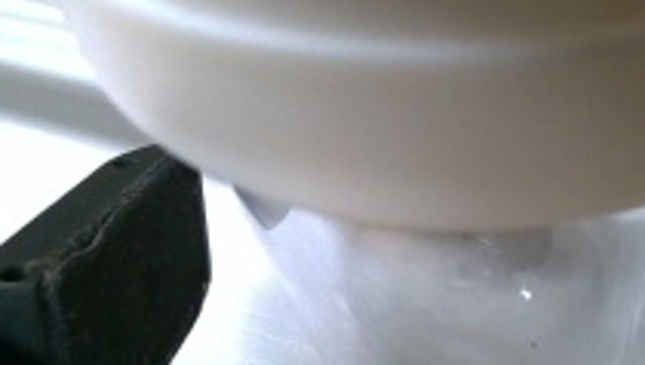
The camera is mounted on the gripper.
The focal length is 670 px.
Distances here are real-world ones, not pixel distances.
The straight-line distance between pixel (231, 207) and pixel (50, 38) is 0.095 meters.
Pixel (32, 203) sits 0.177 meters from the camera.
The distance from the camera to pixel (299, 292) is 0.145 meters.
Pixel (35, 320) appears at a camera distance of 0.067 meters.
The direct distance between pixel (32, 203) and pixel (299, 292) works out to 0.075 meters.
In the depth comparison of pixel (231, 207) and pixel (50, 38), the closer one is pixel (231, 207).
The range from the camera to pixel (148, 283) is 0.083 meters.
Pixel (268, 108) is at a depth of 0.048 meters.
